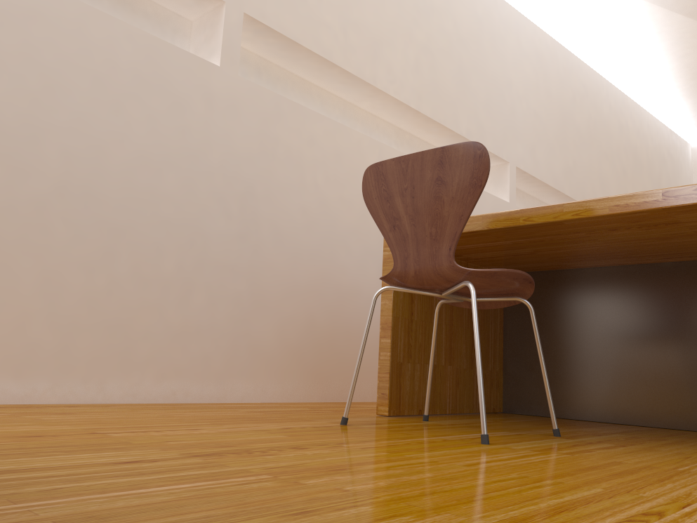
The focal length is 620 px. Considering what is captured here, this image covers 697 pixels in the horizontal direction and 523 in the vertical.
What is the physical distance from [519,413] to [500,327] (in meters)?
0.34

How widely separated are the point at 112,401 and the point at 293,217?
0.99m

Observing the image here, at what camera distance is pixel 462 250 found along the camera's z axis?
2.13 metres

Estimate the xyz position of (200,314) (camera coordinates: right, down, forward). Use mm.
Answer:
(-509, 181, 2140)

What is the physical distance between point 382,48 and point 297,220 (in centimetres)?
108

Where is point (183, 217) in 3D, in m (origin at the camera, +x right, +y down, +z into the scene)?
(-0.56, -0.15, 2.12)

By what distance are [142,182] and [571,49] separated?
429 centimetres

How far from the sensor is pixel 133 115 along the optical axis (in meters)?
2.01

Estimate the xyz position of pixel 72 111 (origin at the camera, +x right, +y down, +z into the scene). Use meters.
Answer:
(-0.83, -0.45, 1.86)

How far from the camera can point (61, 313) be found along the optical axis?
5.88 feet

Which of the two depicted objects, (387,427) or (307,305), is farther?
(307,305)

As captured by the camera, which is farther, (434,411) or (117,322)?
(434,411)

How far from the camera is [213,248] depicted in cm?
220

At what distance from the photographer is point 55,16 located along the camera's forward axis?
1.84 m

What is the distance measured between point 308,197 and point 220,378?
0.83m

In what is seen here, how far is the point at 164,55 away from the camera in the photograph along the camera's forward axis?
83.2 inches

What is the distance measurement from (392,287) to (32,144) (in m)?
1.10

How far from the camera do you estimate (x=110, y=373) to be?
189cm

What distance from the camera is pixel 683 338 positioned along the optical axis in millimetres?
2071

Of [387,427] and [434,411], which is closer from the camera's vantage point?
[387,427]

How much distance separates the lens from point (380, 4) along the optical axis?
304cm

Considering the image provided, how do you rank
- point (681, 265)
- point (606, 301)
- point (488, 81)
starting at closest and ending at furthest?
point (681, 265) → point (606, 301) → point (488, 81)

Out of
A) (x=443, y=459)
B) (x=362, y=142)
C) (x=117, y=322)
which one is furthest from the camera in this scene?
(x=362, y=142)
